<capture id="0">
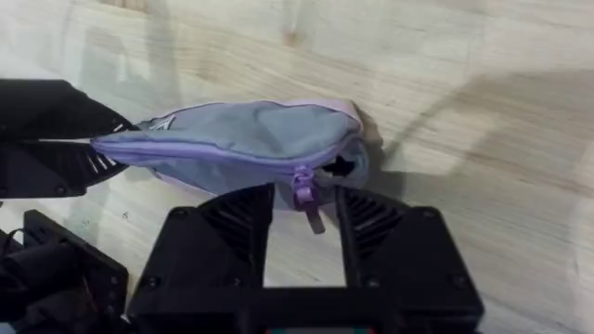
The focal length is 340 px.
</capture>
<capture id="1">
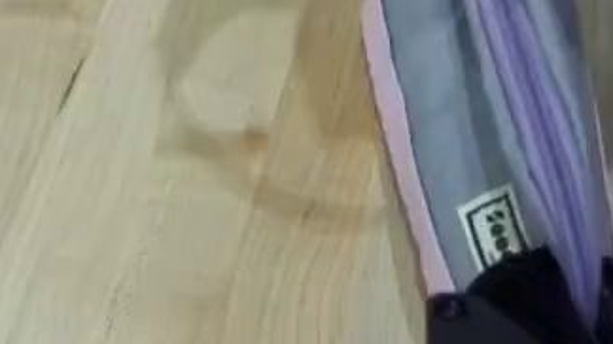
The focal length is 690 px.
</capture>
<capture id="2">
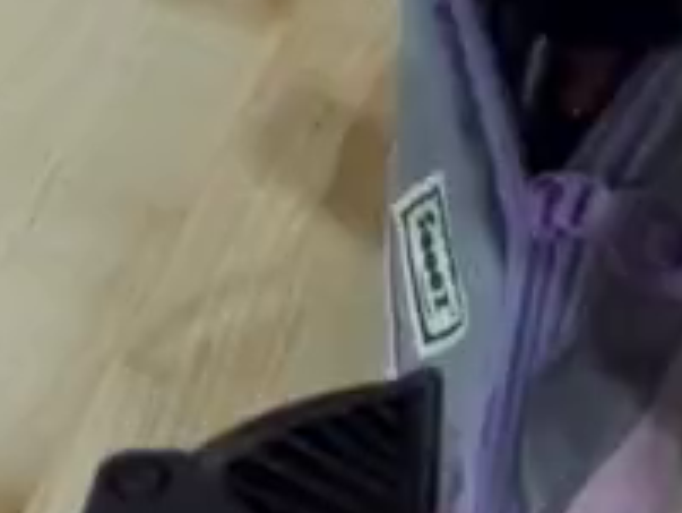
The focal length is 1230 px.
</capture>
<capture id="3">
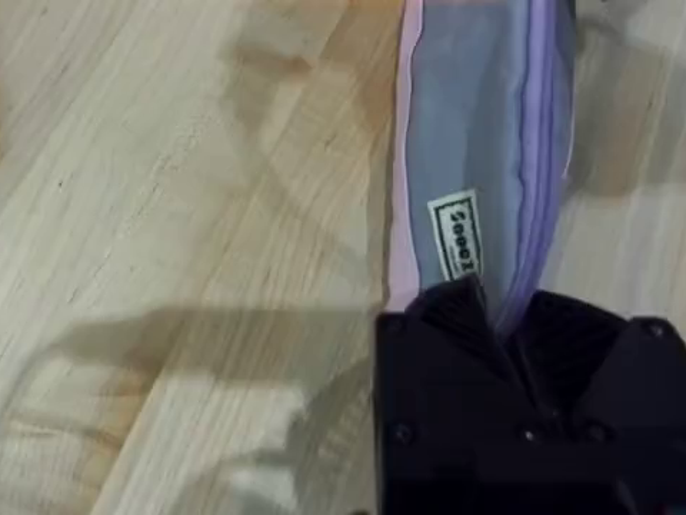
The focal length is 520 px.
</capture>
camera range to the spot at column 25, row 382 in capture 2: 34.7 cm
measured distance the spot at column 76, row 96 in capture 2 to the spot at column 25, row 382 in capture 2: 8.8 cm
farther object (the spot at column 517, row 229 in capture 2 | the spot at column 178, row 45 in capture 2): The spot at column 178, row 45 in capture 2
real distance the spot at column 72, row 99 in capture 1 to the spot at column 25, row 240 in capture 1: 6.9 cm
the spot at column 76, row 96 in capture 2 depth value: 37.7 cm
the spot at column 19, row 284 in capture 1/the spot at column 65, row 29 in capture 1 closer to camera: The spot at column 19, row 284 in capture 1
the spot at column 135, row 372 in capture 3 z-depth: 22.7 cm
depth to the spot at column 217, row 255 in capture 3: 24.5 cm
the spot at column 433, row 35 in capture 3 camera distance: 22.2 cm
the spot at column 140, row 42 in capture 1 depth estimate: 34.2 cm
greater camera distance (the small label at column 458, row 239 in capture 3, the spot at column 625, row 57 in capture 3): The spot at column 625, row 57 in capture 3
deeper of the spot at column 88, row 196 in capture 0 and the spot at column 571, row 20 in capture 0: The spot at column 88, row 196 in capture 0
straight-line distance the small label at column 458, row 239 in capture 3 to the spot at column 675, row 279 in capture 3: 16.4 cm
